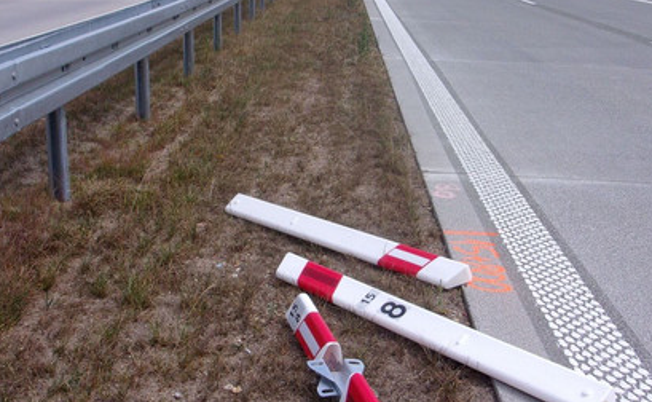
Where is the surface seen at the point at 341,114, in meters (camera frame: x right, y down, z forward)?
(0.15, -0.80, 7.42)

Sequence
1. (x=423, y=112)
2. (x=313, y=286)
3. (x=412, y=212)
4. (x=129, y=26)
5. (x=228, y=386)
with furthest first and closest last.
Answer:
(x=423, y=112) > (x=129, y=26) > (x=412, y=212) > (x=313, y=286) > (x=228, y=386)

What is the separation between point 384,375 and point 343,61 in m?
7.56

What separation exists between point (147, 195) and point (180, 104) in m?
2.91

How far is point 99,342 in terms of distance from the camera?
3.26 metres

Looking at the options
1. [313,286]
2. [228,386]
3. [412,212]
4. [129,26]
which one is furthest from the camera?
[129,26]

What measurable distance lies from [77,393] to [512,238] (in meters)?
2.66

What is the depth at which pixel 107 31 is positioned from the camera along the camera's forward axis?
19.0 ft

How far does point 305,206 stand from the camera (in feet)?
16.4

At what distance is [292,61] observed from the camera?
33.3 ft

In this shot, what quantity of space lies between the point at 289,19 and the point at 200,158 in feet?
31.3

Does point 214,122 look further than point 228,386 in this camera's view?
Yes

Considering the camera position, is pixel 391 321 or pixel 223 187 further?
pixel 223 187

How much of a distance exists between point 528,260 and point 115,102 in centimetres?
463

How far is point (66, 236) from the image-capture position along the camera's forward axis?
13.8ft

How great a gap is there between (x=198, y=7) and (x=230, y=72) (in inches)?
35.0

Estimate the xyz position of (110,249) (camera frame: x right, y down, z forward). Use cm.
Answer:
(-111, 25, 416)

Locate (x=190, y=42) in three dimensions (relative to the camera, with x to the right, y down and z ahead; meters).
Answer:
(-1.46, -1.71, 8.73)

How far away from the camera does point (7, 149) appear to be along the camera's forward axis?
585cm

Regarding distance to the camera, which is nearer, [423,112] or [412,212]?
[412,212]

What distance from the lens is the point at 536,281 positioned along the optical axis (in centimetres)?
405

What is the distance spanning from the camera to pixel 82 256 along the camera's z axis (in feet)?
13.4

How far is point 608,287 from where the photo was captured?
4004 mm
